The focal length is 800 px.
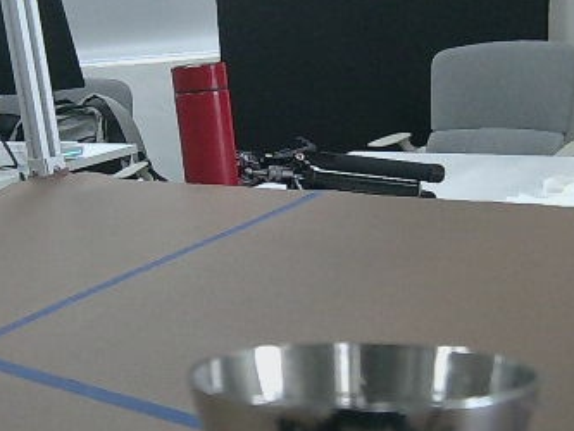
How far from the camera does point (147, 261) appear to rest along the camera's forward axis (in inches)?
23.93

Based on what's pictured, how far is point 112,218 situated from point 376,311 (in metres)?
0.361

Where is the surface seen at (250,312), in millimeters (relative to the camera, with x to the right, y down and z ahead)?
(-22, 59, 485)

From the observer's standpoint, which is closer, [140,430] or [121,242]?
[140,430]

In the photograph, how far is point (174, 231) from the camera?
684mm

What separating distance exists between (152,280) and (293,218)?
0.564 ft

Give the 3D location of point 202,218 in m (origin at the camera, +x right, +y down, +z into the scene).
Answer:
(-0.076, 0.002, 0.722)

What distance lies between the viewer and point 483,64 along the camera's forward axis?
230.0 centimetres

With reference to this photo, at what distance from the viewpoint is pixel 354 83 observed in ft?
8.851

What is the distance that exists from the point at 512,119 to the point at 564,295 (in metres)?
1.922

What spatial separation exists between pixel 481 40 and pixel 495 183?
138.3 cm

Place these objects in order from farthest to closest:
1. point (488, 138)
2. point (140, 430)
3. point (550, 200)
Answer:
point (488, 138) > point (550, 200) > point (140, 430)

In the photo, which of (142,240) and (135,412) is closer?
(135,412)

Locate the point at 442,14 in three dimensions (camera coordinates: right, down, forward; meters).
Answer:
(0.480, -0.621, 2.491)

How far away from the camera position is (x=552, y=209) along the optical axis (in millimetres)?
642

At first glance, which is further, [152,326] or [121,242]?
[121,242]

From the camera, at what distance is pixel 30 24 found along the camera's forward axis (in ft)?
3.037

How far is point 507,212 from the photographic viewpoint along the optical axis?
0.646 meters

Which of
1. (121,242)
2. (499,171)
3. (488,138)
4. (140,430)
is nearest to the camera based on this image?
(140,430)

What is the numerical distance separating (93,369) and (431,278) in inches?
8.59

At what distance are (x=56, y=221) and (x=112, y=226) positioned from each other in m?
0.075

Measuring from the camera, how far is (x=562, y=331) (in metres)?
0.416

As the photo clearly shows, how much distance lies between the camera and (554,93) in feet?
7.285
